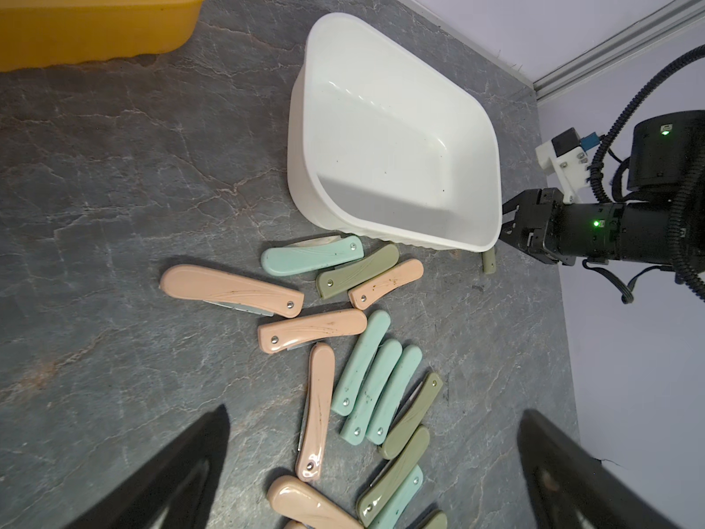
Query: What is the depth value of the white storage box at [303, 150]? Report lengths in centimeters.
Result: The depth is 20.2 centimeters.
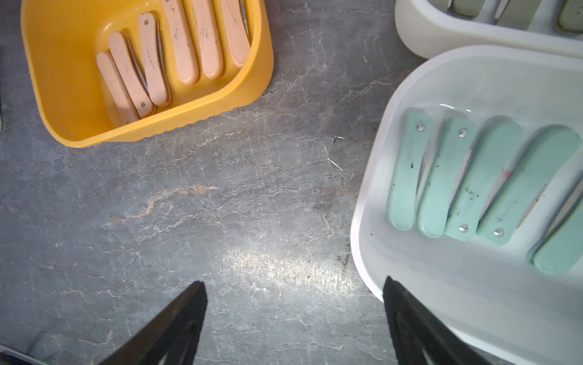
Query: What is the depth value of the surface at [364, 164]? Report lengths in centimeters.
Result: The depth is 19.9 centimeters.
